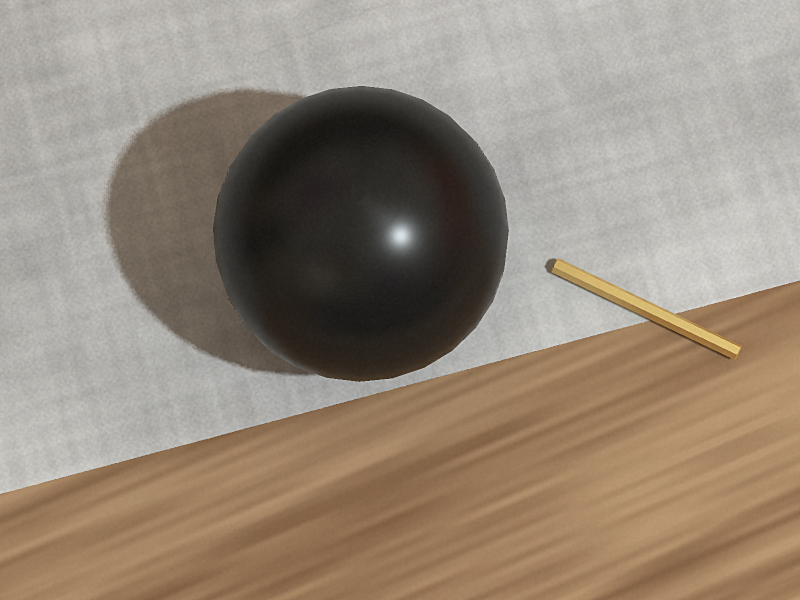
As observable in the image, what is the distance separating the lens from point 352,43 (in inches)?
24.28

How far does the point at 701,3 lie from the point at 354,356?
13.7 centimetres

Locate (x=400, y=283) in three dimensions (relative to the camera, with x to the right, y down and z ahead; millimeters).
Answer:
(0, -4, 540)

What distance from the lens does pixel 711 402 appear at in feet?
1.951

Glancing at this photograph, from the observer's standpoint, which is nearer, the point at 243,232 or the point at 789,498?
the point at 243,232

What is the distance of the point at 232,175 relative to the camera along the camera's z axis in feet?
1.834

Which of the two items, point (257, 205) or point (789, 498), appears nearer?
point (257, 205)

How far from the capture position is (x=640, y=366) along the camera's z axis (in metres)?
0.597

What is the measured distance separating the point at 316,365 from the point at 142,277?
65 millimetres

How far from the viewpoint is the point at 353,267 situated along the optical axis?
1.765ft

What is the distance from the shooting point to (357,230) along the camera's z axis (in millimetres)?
537

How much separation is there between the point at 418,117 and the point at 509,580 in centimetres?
11.2

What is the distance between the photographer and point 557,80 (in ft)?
2.014

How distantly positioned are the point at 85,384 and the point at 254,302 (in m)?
0.065

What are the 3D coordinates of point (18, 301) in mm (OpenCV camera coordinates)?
(-91, 0, 602)

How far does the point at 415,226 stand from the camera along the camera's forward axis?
0.539 m

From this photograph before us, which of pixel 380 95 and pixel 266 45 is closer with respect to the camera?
pixel 380 95
